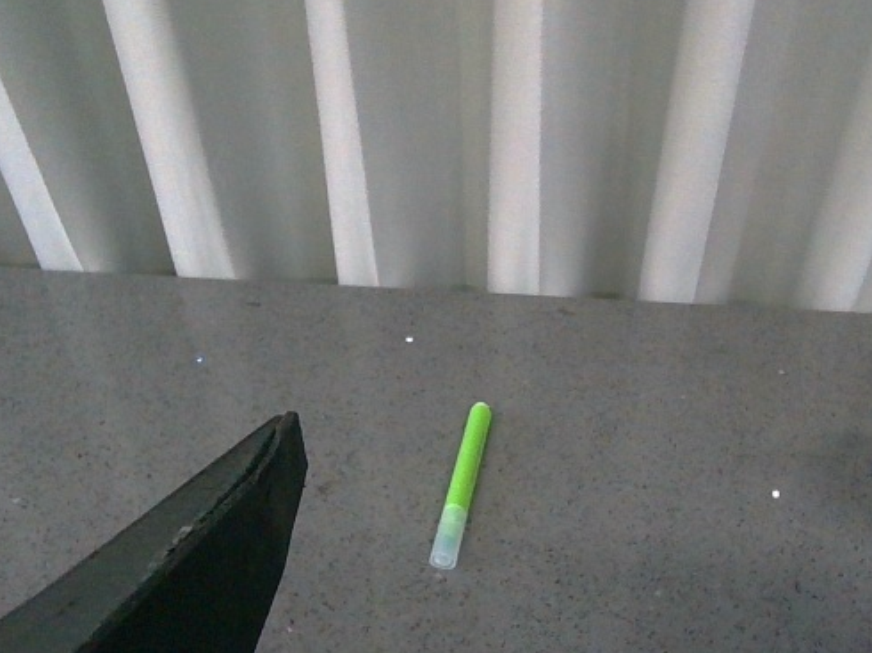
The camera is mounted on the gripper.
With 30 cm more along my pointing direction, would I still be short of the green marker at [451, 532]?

no

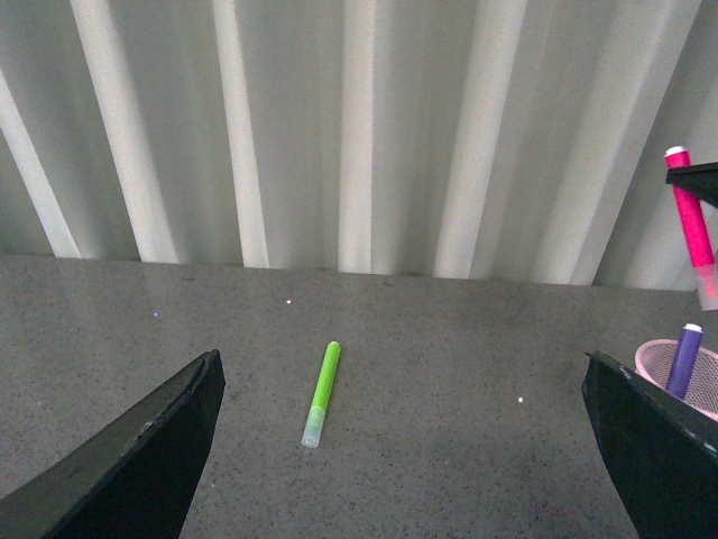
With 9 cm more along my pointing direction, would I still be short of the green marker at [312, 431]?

yes

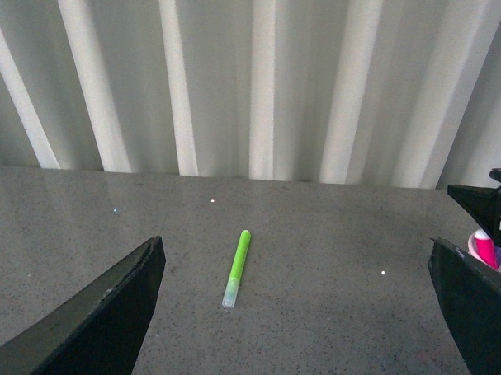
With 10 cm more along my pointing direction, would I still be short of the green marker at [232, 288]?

yes

